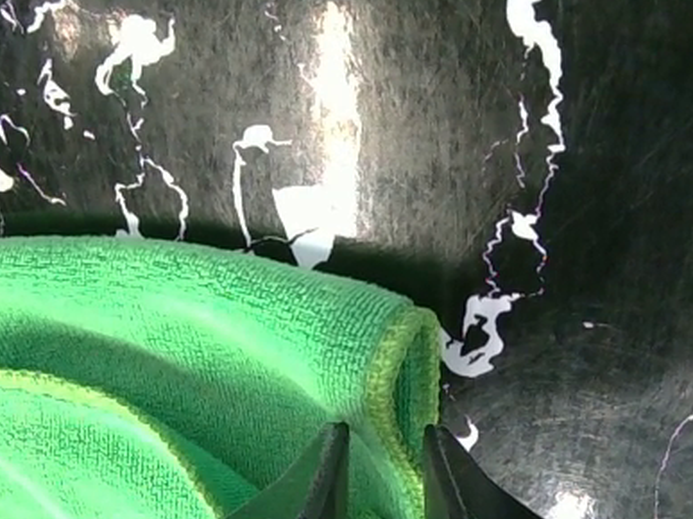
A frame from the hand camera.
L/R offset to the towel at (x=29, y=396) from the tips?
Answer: 8.4 cm left.
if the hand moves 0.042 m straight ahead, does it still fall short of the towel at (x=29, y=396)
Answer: No.
